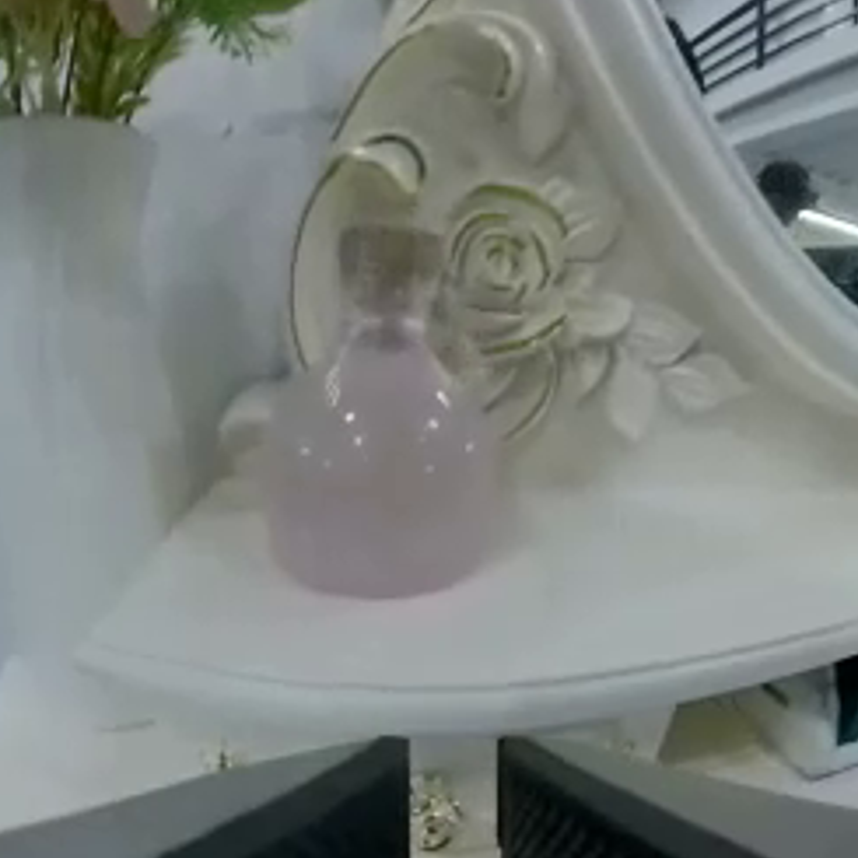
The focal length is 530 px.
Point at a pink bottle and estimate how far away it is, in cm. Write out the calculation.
Position in the image: (376, 446)
Edges: (381, 225), (381, 597)
Apparent size = 597 − 225 = 372 px
Real size ≈ 11.0 cm
Depth = focal length × real size ÷ apparent size = 530 × 11.0 ÷ 372 = 15.7 cm
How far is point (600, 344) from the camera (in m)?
0.23
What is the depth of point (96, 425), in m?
0.17
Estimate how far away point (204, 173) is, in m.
0.21
